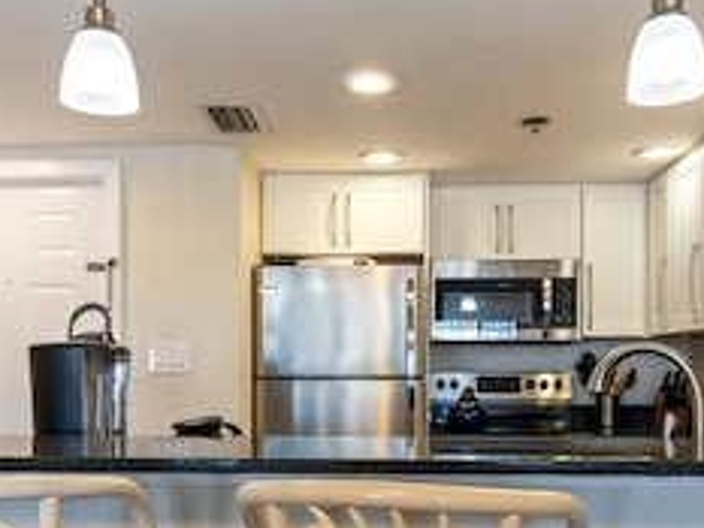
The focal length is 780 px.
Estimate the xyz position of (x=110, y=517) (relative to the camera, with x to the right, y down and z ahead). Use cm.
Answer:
(-46, 48, 144)

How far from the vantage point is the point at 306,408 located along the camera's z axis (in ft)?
10.8

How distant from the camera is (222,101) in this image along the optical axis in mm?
2681

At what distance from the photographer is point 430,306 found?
3619 millimetres

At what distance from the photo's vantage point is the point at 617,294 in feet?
12.1

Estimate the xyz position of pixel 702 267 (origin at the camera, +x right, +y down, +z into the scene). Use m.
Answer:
(1.35, 0.03, 3.00)

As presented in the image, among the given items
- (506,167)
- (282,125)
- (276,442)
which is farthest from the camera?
(506,167)

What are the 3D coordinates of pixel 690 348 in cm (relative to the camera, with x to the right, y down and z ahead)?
(169, 44, 383)

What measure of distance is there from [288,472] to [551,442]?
0.67m

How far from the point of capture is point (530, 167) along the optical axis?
11.4ft

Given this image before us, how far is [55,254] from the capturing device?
329 centimetres

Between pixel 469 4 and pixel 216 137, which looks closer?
pixel 469 4

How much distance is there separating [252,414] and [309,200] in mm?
984

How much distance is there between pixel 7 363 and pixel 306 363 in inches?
48.6

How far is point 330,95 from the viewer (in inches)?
103

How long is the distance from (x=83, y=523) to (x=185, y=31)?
50.9 inches

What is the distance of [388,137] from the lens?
3.04 meters

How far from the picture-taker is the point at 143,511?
1.12 m

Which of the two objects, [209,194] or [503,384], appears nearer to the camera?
[209,194]

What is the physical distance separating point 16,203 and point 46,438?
1948 mm

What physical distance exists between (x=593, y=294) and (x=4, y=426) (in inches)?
106

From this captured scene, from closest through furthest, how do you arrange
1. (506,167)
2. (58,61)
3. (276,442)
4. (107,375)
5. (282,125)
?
(276,442) < (107,375) < (58,61) < (282,125) < (506,167)

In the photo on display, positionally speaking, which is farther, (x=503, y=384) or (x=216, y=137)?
(x=503, y=384)
